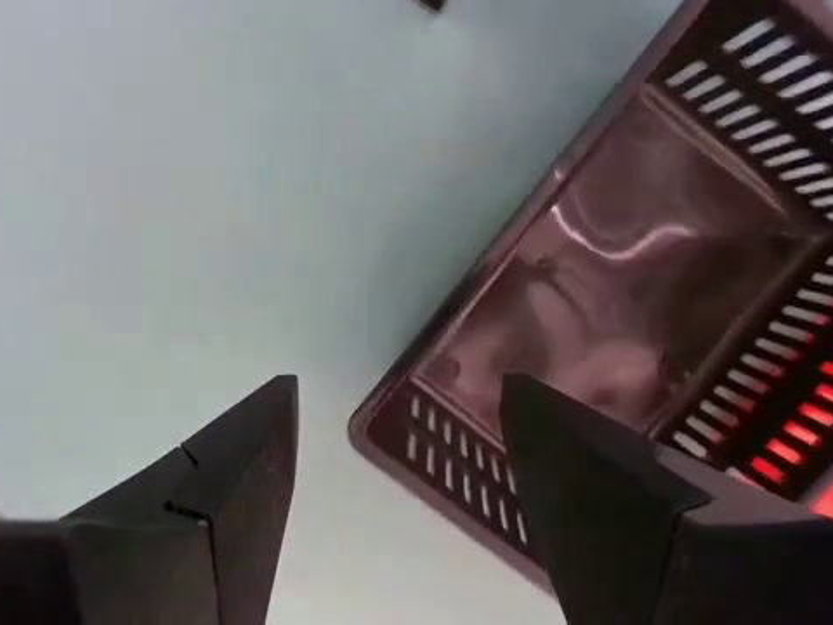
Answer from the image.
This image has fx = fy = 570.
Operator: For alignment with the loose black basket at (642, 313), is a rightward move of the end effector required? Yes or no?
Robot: yes
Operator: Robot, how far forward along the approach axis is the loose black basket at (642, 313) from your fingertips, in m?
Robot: 0.086
